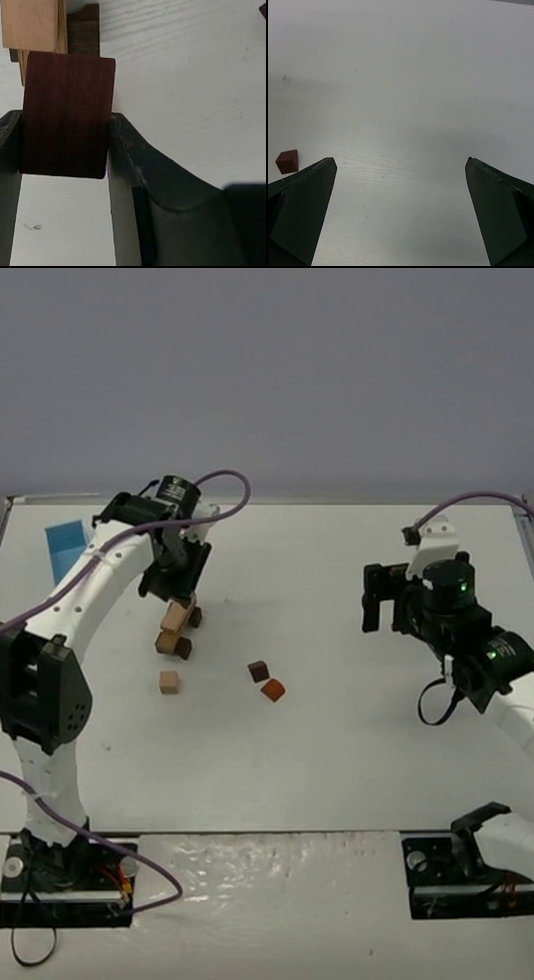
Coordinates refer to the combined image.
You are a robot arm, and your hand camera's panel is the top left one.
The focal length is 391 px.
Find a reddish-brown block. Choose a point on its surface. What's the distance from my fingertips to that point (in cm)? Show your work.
Where the fingertips would meet: at (66, 120), depth ~ 14.9 cm
Reddish-brown block: at (68, 98), depth ~ 13.4 cm
Forward = object depth - fingertip depth = 13.4 - 14.9 = -1.5 cm
Right of the fingertips ~ 0.1 cm
Down from the fingertips ~ -0.9 cm
Straight-line distance = sqrt(forward**2 + right**2 + down**2) = sqrt((-1.5)**2 + 0.1**2 + (-0.9)**2) = 1.8 cm
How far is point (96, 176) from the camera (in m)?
0.133
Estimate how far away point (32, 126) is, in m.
0.134
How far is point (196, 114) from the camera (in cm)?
31.0
